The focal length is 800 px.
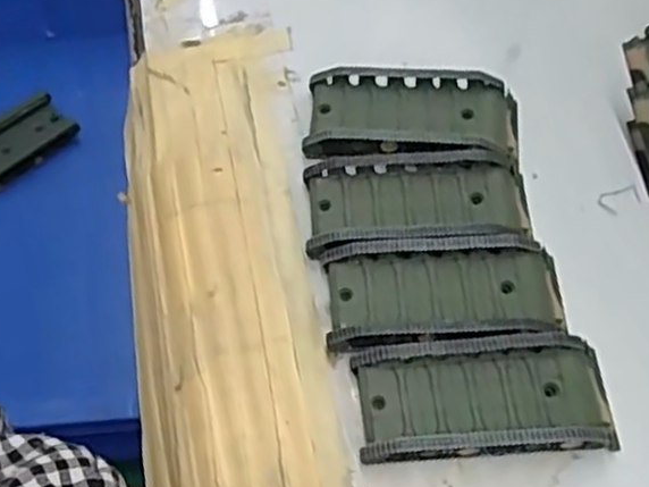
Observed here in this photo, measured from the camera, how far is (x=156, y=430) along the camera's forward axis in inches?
12.31

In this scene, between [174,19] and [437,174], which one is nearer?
[437,174]

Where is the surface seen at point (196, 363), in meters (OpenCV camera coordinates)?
(-0.052, 0.049, 0.322)

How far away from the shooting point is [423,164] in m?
0.366

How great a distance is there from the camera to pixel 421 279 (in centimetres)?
34.0

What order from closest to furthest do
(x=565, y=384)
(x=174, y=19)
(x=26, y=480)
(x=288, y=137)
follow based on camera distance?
(x=26, y=480)
(x=565, y=384)
(x=288, y=137)
(x=174, y=19)

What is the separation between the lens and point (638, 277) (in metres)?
0.357

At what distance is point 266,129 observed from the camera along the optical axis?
1.287 feet

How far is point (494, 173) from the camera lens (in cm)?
36.6

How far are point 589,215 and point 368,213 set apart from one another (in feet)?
0.328

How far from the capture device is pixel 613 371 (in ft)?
1.097

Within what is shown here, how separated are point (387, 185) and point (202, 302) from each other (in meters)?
0.098

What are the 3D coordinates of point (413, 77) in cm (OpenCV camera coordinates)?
(4.1, -7.7, 39.2)

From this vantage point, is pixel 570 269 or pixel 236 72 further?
pixel 236 72

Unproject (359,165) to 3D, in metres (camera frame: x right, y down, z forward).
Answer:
(0.015, -0.035, 0.368)

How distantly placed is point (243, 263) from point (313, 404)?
70mm

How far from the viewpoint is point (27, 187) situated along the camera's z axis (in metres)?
0.588

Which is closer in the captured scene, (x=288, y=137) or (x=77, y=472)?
(x=77, y=472)

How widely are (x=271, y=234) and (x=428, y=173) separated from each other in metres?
0.074

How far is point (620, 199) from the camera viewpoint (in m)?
0.377

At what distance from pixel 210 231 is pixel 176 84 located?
0.093 metres

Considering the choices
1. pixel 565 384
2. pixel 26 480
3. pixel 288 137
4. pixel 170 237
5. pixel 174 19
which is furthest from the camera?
pixel 174 19

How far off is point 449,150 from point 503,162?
2.4 centimetres
